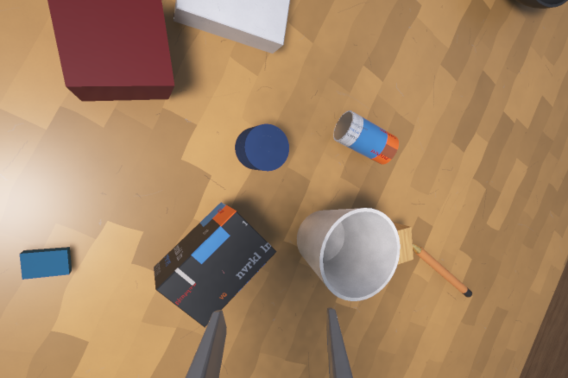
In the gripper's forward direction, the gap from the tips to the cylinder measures 20.0 centimetres.
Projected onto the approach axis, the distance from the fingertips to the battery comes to 24.6 centimetres.
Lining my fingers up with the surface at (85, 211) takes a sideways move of 16.4 centimetres left.
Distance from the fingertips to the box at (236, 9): 26.0 centimetres.
